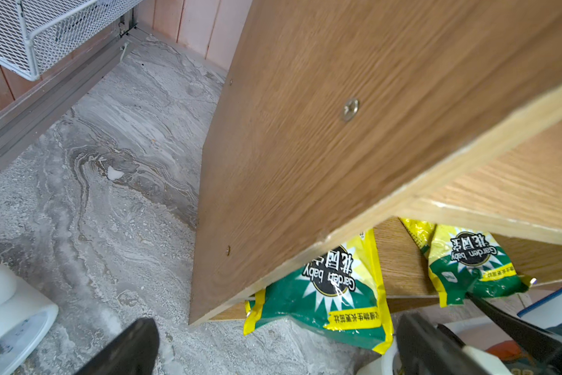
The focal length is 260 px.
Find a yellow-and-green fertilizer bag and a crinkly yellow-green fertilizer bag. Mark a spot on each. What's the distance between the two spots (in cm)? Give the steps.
Yellow-and-green fertilizer bag: pixel (471, 265), depth ≈ 25.9 cm
Crinkly yellow-green fertilizer bag: pixel (331, 295), depth ≈ 18.2 cm
Gap in the image plane ≈ 15.8 cm
Depth gap = 25.9 − 18.2 = 7.7 cm
Distance = √(gap in the image plane² + depth gap²) = √(15.8² + 7.7²) = 17.6 cm
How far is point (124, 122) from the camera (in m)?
0.401
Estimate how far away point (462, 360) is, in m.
0.068
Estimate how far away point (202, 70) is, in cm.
53.4
